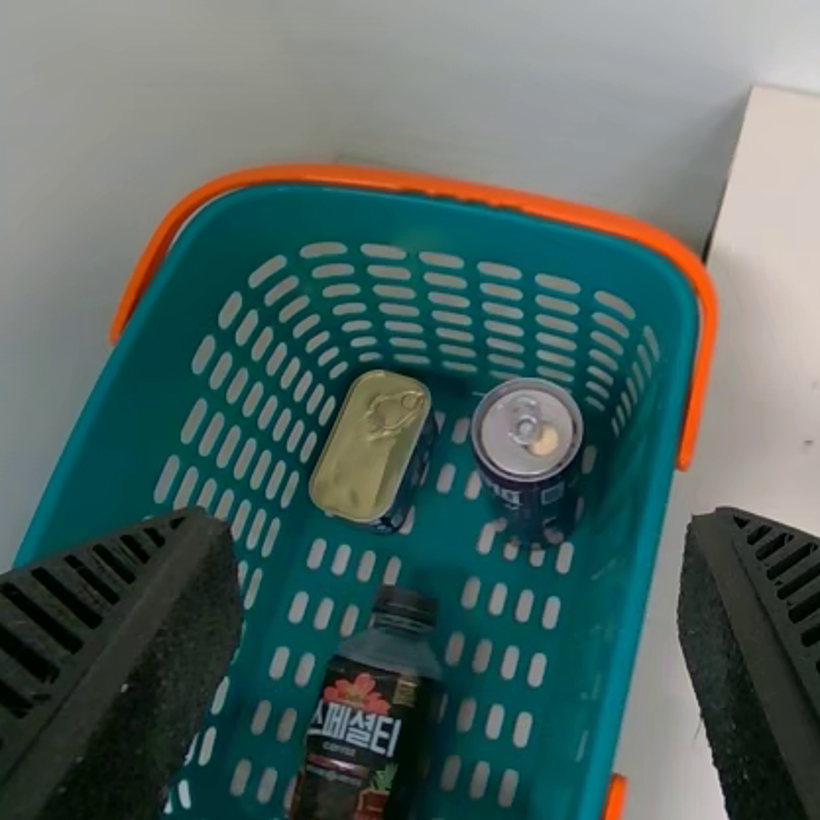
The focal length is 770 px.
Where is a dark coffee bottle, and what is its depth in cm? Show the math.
Location: (382, 679)
Edge pixels: (310, 725), (421, 753)
Size in pixels = √((421 − 310)² + (753 − 725)²) = 114 px
Physical size ≈ 6.3 cm
Distance from the camera = focal length × physical size / size in pixels = 770 × 6.3 / 114 = 42.6 cm
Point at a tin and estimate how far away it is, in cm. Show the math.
Location: (368, 472)
Edge pixels: (348, 520), (410, 377)
Size in pixels = √((410 − 348)² + (520 − 377)²) = 156 px
Physical size ≈ 10.4 cm
Distance from the camera = focal length × physical size / size in pixels = 770 × 10.4 / 156 = 51.3 cm
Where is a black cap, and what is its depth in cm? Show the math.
Location: (396, 600)
Edge pixels: (376, 597), (435, 611)
Size in pixels = √((435 − 376)² + (611 − 597)²) = 61 px
Physical size ≈ 3.6 cm
Distance from the camera = focal length × physical size / size in pixels = 770 × 3.6 / 61 = 45.4 cm
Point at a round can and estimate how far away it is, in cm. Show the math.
Location: (526, 423)
Edge pixels: (475, 455), (579, 464)
Size in pixels = √((579 − 475)² + (464 − 455)²) = 104 px
Physical size ≈ 5.1 cm
Distance from the camera = focal length × physical size / size in pixels = 770 × 5.1 / 104 = 37.8 cm
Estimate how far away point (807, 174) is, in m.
0.43
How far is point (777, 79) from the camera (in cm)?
44.8
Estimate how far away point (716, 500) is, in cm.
37.5
